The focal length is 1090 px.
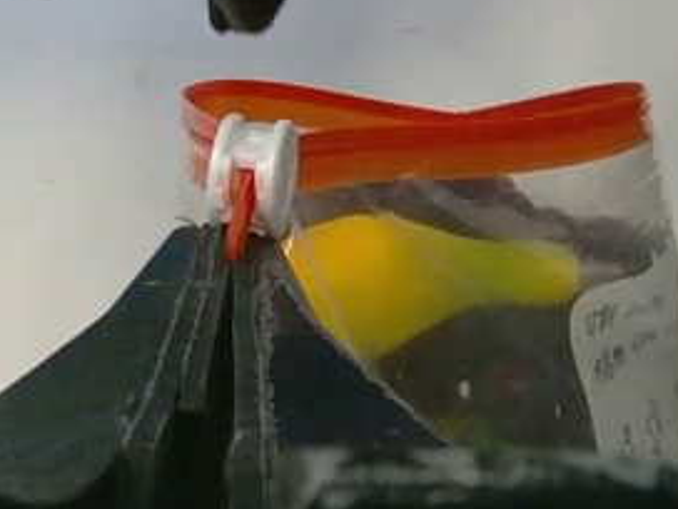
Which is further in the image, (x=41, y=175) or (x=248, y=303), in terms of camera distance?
(x=41, y=175)

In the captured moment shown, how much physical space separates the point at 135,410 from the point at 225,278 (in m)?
0.040

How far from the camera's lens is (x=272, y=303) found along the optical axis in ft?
0.374

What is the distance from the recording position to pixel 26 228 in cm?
50.5

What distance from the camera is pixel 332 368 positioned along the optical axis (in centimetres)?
9.7

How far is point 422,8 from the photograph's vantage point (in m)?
0.540

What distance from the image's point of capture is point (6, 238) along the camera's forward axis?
1.652 feet

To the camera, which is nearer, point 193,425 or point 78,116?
point 193,425

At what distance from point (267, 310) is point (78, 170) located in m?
0.430

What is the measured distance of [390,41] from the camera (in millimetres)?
532

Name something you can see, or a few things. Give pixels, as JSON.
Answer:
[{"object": "zipper", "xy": [420, 128]}]

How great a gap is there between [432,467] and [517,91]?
475 millimetres

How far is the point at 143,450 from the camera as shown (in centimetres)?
7.7

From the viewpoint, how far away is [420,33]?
1.743 feet

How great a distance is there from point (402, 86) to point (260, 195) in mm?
385

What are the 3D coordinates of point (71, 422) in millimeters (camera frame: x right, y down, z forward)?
(-20, 13, 82)

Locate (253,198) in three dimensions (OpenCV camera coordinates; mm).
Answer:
(-11, -7, 136)
